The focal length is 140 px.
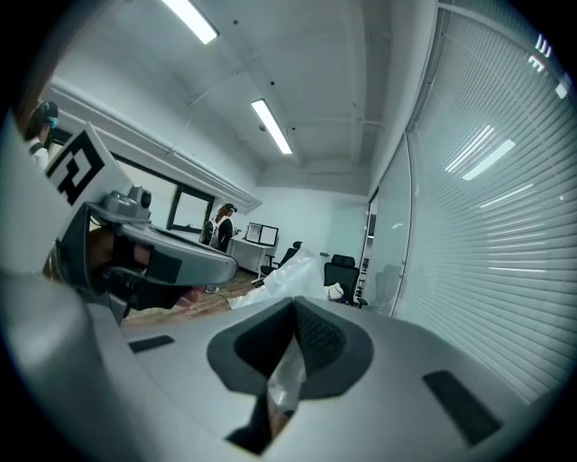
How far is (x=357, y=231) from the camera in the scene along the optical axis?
2804mm

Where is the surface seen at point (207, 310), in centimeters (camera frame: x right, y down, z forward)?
(-114.3, 111.8, 150.2)

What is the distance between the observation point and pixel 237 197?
337.6 centimetres

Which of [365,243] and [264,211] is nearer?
[365,243]

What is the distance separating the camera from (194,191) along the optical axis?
2.598 meters

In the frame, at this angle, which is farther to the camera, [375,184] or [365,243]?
[365,243]

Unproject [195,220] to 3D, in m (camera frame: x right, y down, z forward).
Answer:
(-2.244, -0.180, 2.754)

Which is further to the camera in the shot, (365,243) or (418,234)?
(365,243)

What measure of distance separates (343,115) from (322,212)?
207.5 cm

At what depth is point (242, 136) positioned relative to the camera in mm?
2890

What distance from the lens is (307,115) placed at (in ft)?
7.191

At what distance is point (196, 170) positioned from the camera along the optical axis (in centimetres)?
200.6

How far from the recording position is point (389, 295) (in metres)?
0.898

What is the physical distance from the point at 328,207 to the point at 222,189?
2526mm

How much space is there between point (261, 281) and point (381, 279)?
264.2cm

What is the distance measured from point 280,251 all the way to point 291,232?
1.774ft

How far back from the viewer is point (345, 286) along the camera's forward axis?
1.737 meters
